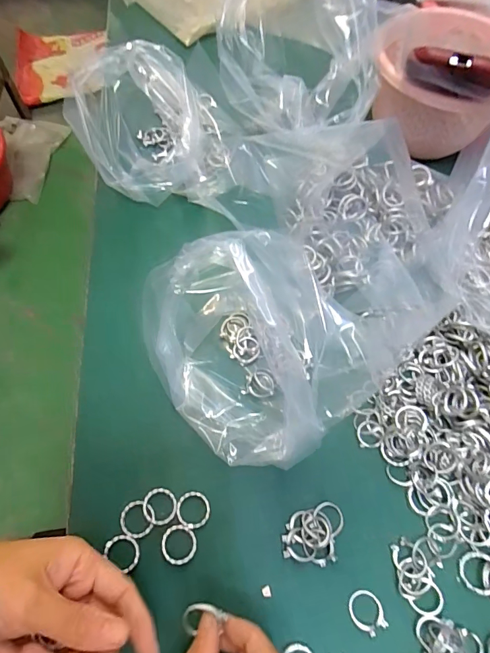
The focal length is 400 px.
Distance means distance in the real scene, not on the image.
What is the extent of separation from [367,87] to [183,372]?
270mm

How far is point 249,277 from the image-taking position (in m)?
0.230

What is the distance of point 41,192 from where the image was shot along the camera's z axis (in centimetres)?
130.4

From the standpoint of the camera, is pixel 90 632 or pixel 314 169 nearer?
pixel 90 632

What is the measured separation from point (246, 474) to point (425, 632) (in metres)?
0.147

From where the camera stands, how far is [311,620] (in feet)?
0.848

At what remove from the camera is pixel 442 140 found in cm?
42.2

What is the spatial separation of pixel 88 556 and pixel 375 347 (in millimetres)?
260

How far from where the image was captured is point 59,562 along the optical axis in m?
0.220

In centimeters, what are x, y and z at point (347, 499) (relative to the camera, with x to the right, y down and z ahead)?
(7.4, 12.6, 29.4)

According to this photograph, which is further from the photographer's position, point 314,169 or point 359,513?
point 314,169

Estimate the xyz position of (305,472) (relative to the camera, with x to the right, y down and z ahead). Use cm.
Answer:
(4.4, 10.9, 30.0)

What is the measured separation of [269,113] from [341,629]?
418mm

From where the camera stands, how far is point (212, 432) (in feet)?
0.982

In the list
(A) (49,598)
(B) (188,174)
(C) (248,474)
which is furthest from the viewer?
(B) (188,174)

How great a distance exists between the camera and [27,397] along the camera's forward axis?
1018 mm

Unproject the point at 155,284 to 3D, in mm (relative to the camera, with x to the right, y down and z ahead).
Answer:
(-60, -28, 268)

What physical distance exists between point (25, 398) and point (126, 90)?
2.769 feet

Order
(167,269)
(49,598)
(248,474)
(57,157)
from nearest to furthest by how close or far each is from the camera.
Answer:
(49,598) → (167,269) → (248,474) → (57,157)

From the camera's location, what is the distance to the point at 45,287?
3.907 ft

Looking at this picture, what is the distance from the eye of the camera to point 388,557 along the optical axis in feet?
0.913

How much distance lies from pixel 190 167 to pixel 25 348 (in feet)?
3.094

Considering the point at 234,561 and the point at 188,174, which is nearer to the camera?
the point at 234,561
